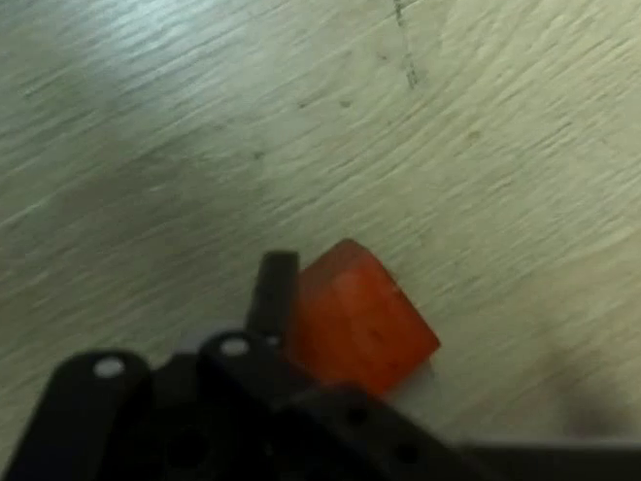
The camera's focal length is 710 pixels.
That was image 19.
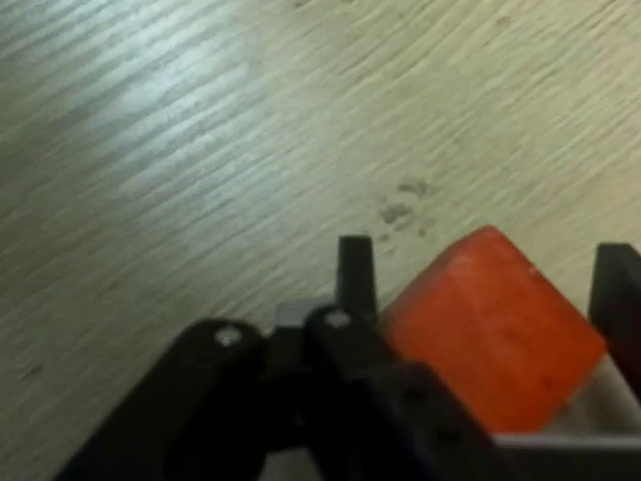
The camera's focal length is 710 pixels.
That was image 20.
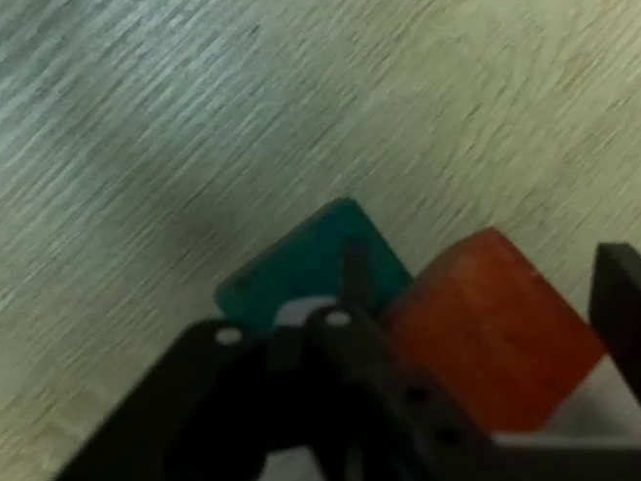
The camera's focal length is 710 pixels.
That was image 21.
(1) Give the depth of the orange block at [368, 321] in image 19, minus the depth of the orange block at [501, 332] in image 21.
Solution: 5.7cm.
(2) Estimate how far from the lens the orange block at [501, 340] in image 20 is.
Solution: About 15.5cm.
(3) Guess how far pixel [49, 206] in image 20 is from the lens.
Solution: About 21.1cm.
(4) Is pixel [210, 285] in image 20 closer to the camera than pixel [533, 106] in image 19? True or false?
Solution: True.
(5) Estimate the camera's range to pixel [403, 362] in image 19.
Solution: About 21.4cm.
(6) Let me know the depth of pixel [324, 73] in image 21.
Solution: About 26.4cm.
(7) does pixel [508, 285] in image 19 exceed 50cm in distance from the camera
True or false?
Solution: False.
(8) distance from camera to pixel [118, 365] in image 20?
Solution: About 21.0cm.
